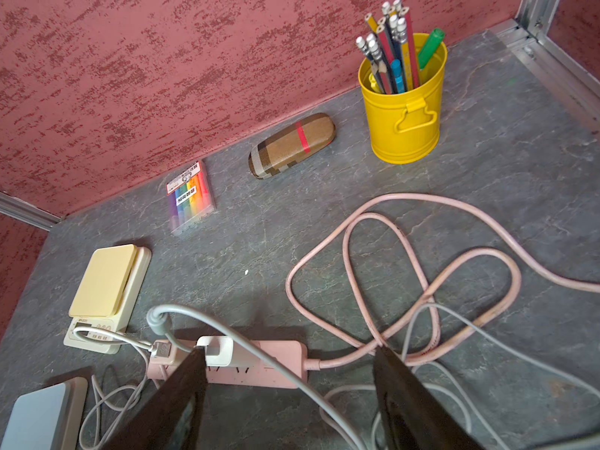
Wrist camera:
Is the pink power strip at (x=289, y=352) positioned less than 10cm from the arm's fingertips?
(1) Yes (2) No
2

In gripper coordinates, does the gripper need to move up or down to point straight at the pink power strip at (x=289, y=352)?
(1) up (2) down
2

